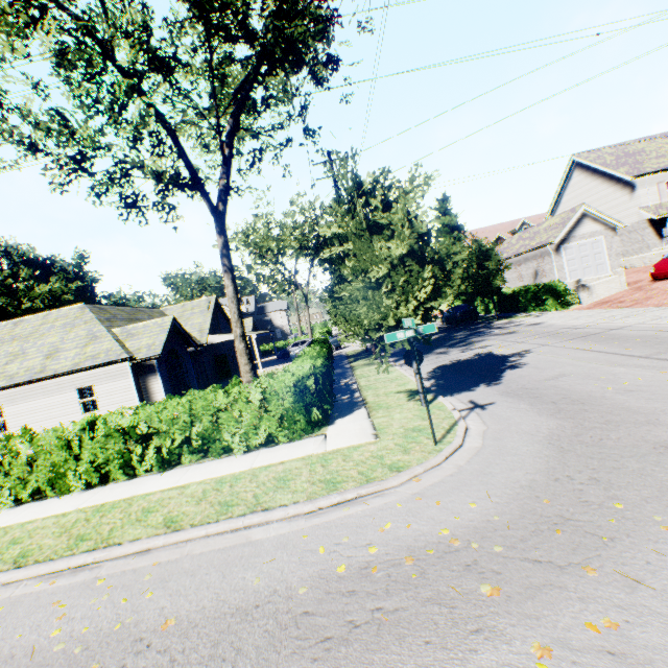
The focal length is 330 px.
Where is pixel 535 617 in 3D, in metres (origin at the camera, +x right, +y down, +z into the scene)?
(1.71, 2.41, 2.84)

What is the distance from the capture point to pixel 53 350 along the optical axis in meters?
19.1

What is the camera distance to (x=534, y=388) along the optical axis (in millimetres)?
8508

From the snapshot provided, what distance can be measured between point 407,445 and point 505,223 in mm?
63162

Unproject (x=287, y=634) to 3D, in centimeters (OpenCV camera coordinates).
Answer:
(-45, 293, 326)

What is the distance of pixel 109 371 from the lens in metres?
17.7

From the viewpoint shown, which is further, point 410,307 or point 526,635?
point 410,307

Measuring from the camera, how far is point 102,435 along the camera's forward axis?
9.19 meters

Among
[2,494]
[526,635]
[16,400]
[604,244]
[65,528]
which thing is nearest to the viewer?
[526,635]

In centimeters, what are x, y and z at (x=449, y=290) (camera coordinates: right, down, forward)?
(1099, -413, 3183)

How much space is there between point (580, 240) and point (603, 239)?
1.82m

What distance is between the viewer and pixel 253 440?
27.8ft

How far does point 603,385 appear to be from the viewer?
7.62 meters

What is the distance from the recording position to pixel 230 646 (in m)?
3.27

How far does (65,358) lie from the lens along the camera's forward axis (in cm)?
1834

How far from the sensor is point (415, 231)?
746 cm

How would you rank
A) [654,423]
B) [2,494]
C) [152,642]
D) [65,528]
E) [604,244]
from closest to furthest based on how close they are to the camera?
[152,642], [654,423], [65,528], [2,494], [604,244]

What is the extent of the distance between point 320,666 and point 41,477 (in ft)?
30.5

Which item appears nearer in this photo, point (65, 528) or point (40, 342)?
point (65, 528)

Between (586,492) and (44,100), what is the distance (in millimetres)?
15656

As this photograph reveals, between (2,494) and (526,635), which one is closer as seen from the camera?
(526,635)

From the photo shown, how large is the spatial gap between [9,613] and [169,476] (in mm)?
3584

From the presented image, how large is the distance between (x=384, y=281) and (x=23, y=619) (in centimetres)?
814
